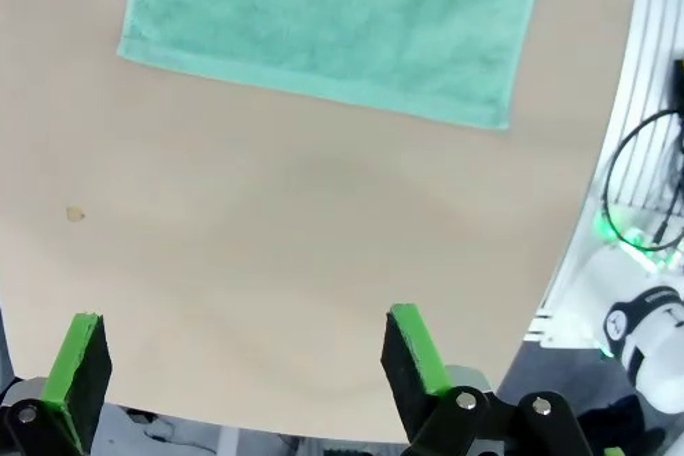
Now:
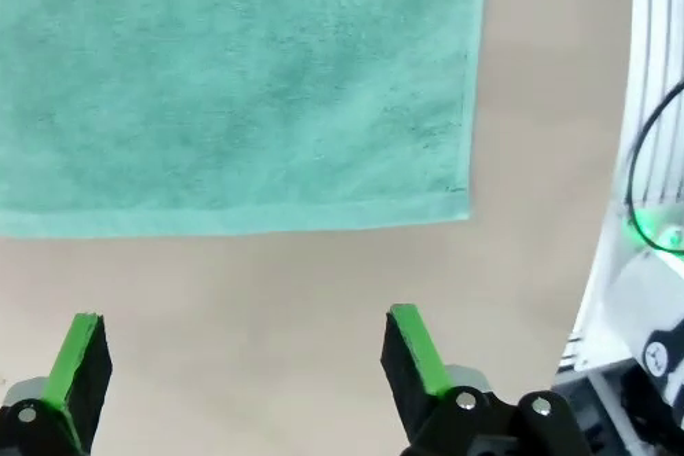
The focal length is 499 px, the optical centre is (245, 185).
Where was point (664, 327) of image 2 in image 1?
[624, 300]
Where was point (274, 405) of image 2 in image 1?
[325, 273]
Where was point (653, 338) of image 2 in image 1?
[614, 308]
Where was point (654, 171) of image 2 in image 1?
[626, 179]
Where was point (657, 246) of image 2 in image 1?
[623, 239]
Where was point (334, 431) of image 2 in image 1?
[364, 313]
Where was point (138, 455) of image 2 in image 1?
[180, 316]
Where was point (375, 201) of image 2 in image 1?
[447, 102]
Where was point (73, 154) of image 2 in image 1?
[247, 12]
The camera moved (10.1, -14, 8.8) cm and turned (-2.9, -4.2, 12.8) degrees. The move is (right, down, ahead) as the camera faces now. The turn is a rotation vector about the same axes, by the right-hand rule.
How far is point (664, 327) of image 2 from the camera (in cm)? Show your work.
In image 1: (624, 300)
Lens distortion: too large to triangulate
Depth by eye ≈ 36.4 cm
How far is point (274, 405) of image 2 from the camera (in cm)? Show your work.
In image 1: (325, 273)
Lens distortion: too large to triangulate
Depth by eye ≈ 37.4 cm
